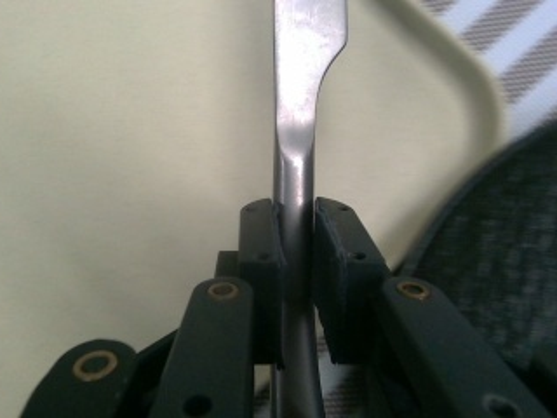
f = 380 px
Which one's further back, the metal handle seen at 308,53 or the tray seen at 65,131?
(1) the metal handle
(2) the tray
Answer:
(2) the tray
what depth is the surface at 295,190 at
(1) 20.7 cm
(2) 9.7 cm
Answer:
(2) 9.7 cm
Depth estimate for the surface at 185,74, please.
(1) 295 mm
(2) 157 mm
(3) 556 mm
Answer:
(2) 157 mm
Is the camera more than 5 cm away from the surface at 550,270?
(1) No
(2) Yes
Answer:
(2) Yes
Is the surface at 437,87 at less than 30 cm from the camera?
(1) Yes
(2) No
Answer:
(1) Yes
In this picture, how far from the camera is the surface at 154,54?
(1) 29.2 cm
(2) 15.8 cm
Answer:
(2) 15.8 cm
